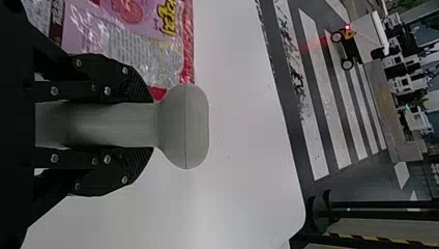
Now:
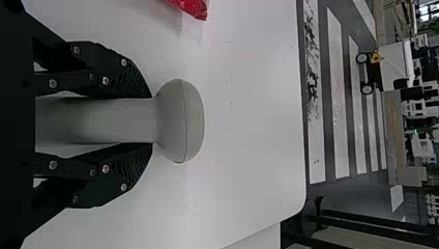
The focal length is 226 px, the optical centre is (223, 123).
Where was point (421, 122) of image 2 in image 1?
[411, 96]
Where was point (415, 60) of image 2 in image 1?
[392, 38]
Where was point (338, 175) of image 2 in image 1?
[340, 166]
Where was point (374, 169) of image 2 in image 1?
[374, 152]
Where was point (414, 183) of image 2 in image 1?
[415, 157]
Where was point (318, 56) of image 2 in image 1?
[299, 57]
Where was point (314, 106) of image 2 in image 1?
[304, 105]
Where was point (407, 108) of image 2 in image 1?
[394, 85]
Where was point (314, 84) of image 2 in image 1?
[300, 84]
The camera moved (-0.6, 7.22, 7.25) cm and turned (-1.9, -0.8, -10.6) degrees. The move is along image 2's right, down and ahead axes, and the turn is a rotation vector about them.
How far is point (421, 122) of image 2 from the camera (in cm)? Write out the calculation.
In image 1: (411, 96)
Lens distortion: small
With the camera's turn undone = (411, 96) rotated by (1.9, 0.8, 10.6) degrees = (419, 124)
Parallax in x = 419 − 421 = -2 px, too small to triangulate
Estimated depth ≈ 775.5 cm
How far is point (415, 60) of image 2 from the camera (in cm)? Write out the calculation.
In image 1: (392, 38)
Lens distortion: small
With the camera's turn undone = (392, 38) rotated by (1.9, 0.8, 10.6) degrees = (413, 62)
Parallax in x = 413 − 415 = -2 px, too small to triangulate
Estimated depth ≈ 707.9 cm
